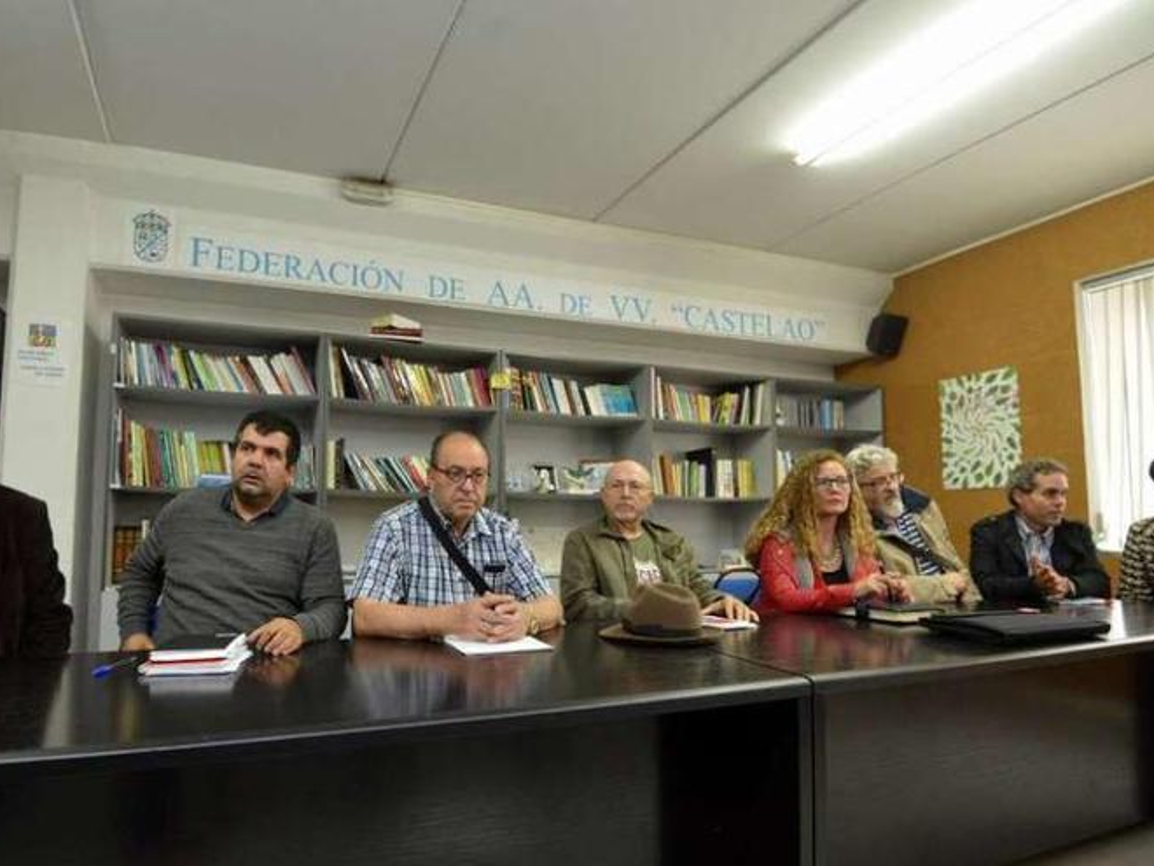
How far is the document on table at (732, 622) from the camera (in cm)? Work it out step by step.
Edge pixels: (701, 620), (756, 628)
Actual size ≈ 13.4 cm
Apparent size = sqrt((756 - 701)^2 + (628 - 620)^2) = 56 px
Focal length ≈ 700 px
Depth = focal length * actual size / apparent size = 700 * 13.4 / 56 = 167.5 cm
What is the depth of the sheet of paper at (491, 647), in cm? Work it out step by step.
Edge pixels: (446, 645), (551, 645)
Actual size ≈ 21.2 cm
Apparent size = 551 - 446 = 105 px
Depth = focal length * actual size / apparent size = 700 * 21.2 / 105 = 141.3 cm
